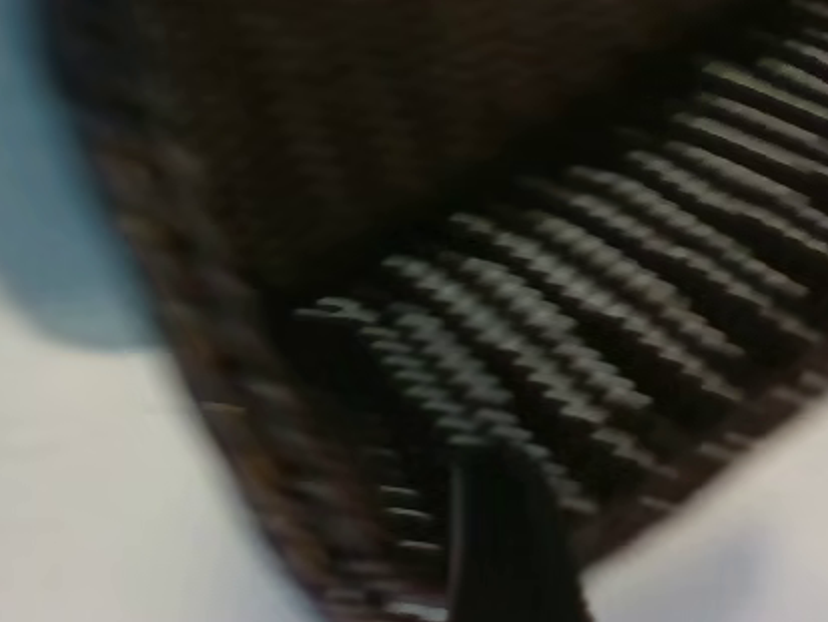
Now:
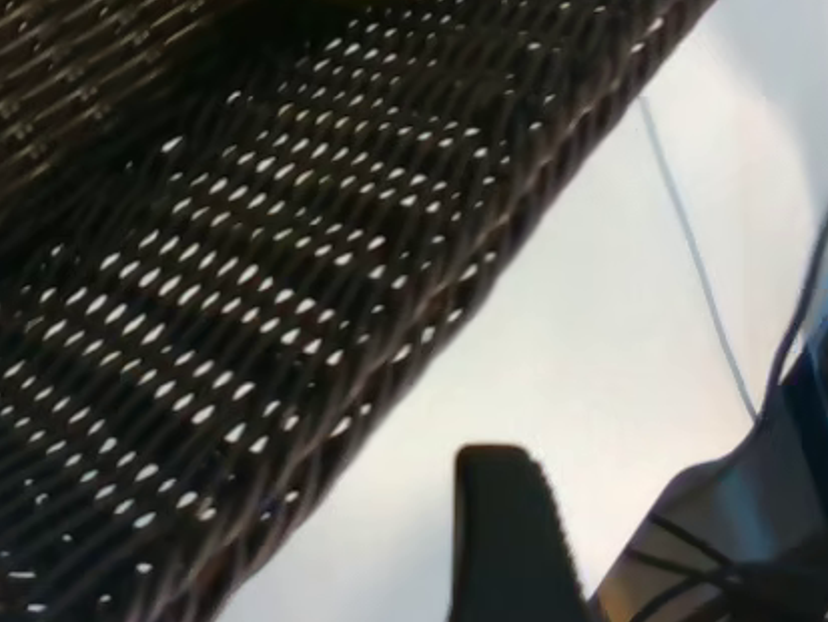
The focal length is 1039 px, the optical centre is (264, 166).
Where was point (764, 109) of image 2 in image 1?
out of view
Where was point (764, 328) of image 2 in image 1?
out of view
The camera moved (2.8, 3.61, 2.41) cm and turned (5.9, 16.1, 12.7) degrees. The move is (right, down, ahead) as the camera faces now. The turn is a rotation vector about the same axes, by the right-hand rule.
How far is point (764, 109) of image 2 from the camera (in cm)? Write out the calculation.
Match in image 1: out of view, so can't triangulate
Depth: about 35.7 cm
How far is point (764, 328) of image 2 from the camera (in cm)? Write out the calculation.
Match in image 1: out of view, so can't triangulate
Depth: about 37.5 cm
